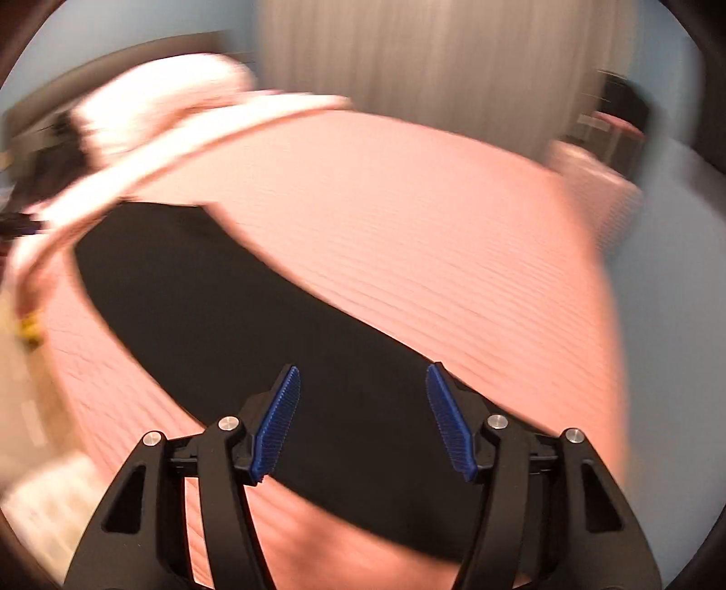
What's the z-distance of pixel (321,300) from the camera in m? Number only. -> 0.337
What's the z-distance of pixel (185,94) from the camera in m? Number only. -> 0.737
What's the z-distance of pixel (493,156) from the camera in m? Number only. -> 0.957
